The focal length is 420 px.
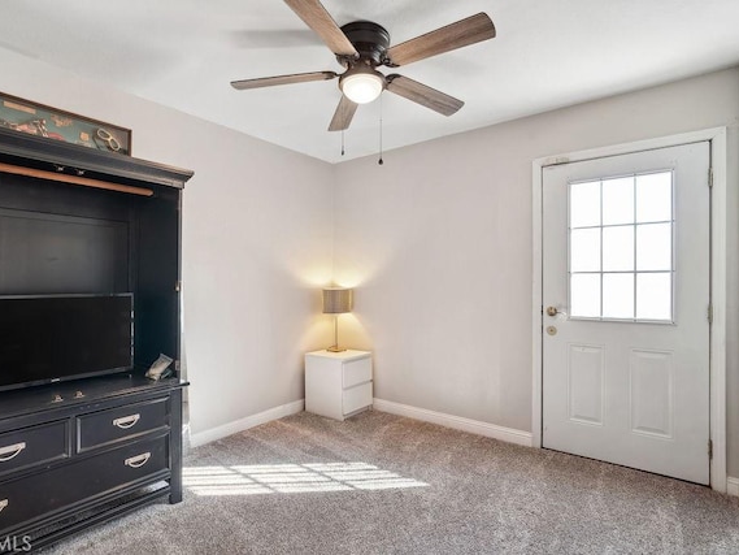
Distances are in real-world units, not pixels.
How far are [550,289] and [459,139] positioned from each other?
146 cm

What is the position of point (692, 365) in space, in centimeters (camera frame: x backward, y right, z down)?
(-265, 200, 55)

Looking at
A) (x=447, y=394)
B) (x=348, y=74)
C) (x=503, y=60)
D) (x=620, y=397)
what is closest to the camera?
(x=348, y=74)

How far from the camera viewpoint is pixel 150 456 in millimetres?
2345

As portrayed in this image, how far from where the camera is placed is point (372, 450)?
3163mm

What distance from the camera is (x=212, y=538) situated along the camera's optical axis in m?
2.07

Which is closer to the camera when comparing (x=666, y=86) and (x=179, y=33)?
(x=179, y=33)

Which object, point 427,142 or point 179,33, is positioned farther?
point 427,142

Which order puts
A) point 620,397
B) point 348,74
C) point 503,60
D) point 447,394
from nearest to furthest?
point 348,74
point 503,60
point 620,397
point 447,394

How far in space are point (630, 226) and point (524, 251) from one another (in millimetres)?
716

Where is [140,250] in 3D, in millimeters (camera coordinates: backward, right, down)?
(-2789, -1518, -181)

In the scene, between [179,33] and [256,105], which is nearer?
[179,33]

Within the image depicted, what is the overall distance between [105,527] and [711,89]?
166 inches

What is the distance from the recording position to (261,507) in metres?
2.36

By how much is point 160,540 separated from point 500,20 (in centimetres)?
303

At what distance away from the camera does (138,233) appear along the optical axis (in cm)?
280

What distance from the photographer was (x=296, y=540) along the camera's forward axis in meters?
2.07

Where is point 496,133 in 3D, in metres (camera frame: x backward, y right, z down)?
(-3.42, 1.02, -1.16)

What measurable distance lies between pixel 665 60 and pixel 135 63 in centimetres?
305

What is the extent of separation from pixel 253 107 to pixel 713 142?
9.79 feet

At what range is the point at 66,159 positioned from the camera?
2096 mm

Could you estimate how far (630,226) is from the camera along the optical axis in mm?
2844
